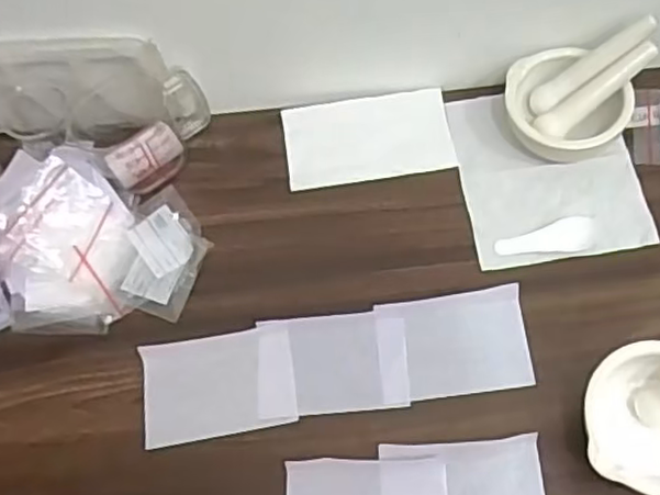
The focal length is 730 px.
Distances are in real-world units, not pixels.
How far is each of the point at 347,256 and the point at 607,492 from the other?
26.1 centimetres

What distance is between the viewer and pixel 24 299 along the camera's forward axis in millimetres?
585

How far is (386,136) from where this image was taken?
62.4cm

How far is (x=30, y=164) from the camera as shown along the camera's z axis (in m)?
0.61

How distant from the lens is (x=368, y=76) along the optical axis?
2.131 ft

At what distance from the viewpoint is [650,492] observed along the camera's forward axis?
0.44 metres

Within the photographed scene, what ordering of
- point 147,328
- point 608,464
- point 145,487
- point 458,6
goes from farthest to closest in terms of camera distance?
point 458,6
point 147,328
point 145,487
point 608,464

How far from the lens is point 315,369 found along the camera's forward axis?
54.0cm

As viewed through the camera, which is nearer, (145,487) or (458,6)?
(145,487)

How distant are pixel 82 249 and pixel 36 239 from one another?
0.04m

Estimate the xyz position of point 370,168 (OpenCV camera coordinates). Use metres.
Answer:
(0.035, -0.066, 0.612)

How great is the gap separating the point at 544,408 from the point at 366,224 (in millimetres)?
204

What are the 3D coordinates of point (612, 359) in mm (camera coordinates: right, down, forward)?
(187, 74, 470)

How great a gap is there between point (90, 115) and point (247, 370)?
247mm

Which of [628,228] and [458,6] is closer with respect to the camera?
[628,228]

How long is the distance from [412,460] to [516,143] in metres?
0.28

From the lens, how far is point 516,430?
499mm

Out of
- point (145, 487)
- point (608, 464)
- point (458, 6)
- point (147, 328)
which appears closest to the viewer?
point (608, 464)

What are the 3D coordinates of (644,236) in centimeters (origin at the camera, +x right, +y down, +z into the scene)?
(24.5, -0.9, 55.1)

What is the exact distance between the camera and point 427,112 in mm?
631

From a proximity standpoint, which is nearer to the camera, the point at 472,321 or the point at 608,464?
the point at 608,464

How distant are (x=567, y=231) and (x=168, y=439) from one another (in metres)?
0.34

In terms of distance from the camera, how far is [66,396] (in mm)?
551
